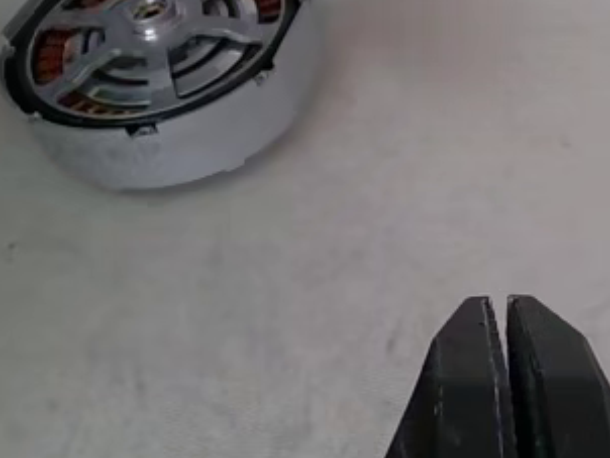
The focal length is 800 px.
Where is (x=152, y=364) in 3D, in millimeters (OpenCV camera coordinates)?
(-36, 33, 199)

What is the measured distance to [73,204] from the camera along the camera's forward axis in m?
0.235

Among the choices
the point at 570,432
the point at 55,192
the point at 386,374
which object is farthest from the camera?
the point at 55,192

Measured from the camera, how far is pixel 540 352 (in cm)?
8.1

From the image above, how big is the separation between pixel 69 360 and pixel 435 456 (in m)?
0.152

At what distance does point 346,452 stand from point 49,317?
0.088 m

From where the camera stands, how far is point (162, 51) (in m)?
0.220

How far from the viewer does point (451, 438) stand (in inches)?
2.80

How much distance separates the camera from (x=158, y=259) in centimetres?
21.7

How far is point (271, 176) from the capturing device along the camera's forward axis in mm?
224

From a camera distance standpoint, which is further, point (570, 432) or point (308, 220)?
point (308, 220)

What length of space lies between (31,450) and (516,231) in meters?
0.126

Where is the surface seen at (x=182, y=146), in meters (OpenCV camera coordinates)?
(-0.031, -0.021, 0.209)

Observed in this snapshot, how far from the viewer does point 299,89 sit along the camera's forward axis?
0.219 meters

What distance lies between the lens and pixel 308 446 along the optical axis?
178mm

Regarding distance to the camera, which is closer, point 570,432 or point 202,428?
point 570,432

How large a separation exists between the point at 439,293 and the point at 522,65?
0.082m

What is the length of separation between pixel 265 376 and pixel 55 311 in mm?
62

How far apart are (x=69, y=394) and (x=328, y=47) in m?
0.128

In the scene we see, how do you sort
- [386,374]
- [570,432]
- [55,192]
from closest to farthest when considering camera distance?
[570,432]
[386,374]
[55,192]

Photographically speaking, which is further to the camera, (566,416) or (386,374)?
(386,374)

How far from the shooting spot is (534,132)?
0.700ft

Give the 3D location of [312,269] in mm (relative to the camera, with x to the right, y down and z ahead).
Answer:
(2, 10, 203)
